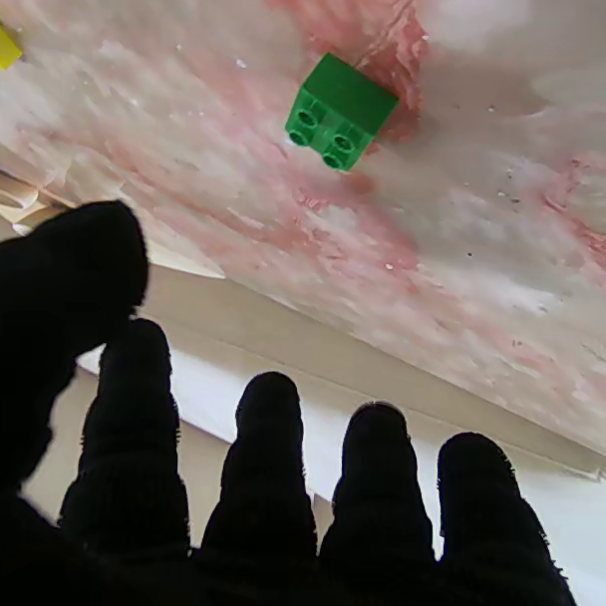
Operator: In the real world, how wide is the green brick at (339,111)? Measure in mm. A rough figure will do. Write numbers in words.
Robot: Thirty-one millimetres
